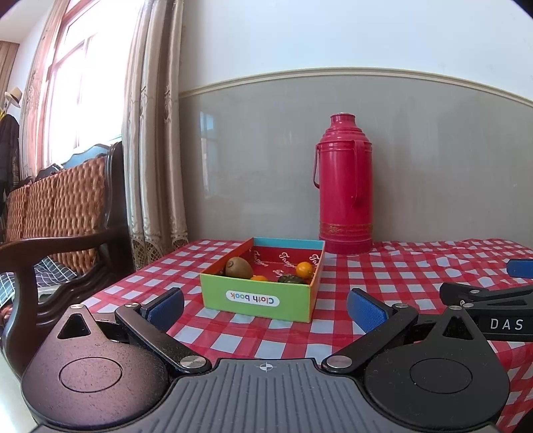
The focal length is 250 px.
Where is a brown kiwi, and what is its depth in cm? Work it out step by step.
Pixel: (239, 266)
Edges: (225, 265), (252, 268)
Span in the image = √((252 - 225)² + (268 - 265)²) = 27 px
True span ≈ 4.7 cm
Depth = focal length · true span / span in the image = 250 · 4.7 / 27 = 43.5 cm
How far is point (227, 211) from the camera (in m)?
0.833
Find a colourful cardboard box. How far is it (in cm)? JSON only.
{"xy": [256, 301], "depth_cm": 33.4}
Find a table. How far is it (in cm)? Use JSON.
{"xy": [416, 276], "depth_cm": 43.1}
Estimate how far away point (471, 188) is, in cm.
60.0
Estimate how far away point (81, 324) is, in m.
0.074
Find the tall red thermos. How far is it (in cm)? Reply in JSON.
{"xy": [344, 186], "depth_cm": 57.1}
